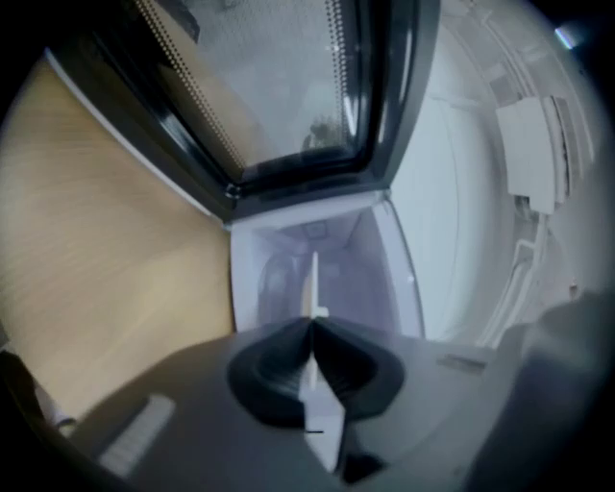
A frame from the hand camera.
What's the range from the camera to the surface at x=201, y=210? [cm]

It's about 15.2 centimetres away.

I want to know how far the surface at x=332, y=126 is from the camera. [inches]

Estimated at 4.1 inches.

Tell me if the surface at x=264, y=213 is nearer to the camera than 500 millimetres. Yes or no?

yes

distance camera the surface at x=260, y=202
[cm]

16.4 centimetres, roughly.

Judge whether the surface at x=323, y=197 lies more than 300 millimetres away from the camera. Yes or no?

no

